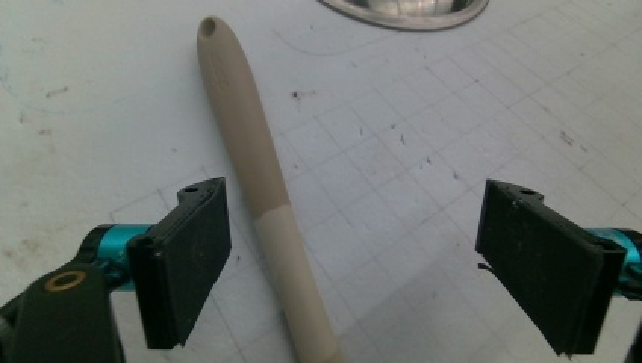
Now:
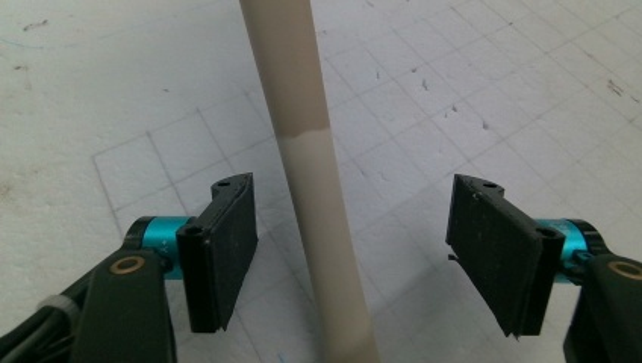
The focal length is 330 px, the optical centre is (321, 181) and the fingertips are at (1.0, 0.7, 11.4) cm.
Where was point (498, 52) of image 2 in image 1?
[467, 107]
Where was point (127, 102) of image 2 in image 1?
[140, 161]
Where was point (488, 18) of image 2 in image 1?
[457, 76]
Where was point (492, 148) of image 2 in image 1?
[462, 197]
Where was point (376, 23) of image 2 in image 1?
[359, 83]
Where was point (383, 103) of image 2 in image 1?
[366, 158]
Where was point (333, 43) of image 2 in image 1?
[322, 102]
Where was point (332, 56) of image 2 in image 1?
[321, 115]
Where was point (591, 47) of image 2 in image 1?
[546, 101]
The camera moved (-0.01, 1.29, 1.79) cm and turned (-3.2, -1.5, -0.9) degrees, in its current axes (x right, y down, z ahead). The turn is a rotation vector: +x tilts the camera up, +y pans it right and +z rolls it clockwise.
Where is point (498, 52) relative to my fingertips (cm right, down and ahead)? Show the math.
Same point in image 1: (467, 107)
Lens distortion: small
With the camera's turn undone = (467, 107) rotated by (3.2, 1.5, 0.9) degrees = (481, 89)
Shift in y = 89 − 52 = 37 px
Pixels from centre = 89 − 181 = -92 px
Depth = (focal length × move down − pixels from centre × move ahead) ÷ shift = (330 × 1.29 − (-92) × 1.79) ÷ 37 = (425.7 − (-164.68)) ÷ 37 = 590.38 ÷ 37 = 16.0 cm
Right of the camera = (x − centre x) × depth ÷ focal length = (498 − 321) × 16.0 ÷ 330 = 8.6 cm
Down from the camera = (y − centre y) × depth ÷ focal length = (52 − 181) × 16.0 ÷ 330 = -6.3 cm
From the fingertips = (right, down, depth) − fingertips = (8.6, -6.3, 16.0) − (1.0, 0.7, 11.4) = (7.6, -7.0, 4.6) cm
Would closing now pinch that exact spot? no
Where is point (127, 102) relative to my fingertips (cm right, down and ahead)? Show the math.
Same point in image 1: (140, 161)
Lens distortion: small
With the camera's turn undone = (140, 161) rotated by (3.2, 1.5, 0.9) degrees = (151, 140)
Shift in y = 140 − 102 = 38 px
Pixels from centre = 140 − 181 = -41 px
Depth = (focal length × move down − pixels from centre × move ahead) ÷ shift = (330 × 1.29 − (-41) × 1.79) ÷ 38 = (425.7 − (-73.39)) ÷ 38 = 499.09 ÷ 38 = 13.1 cm
Right of the camera = (x − centre x) × depth ÷ focal length = (127 − 321) × 13.1 ÷ 330 = -7.7 cm
Down from the camera = (y − centre y) × depth ÷ focal length = (102 − 181) × 13.1 ÷ 330 = -3.1 cm
From the fingertips = (right, down, depth) − fingertips = (-7.7, -3.1, 13.1) − (1.0, 0.7, 11.4) = (-8.7, -3.8, 1.7) cm
Would closing now pinch that exact spot? no
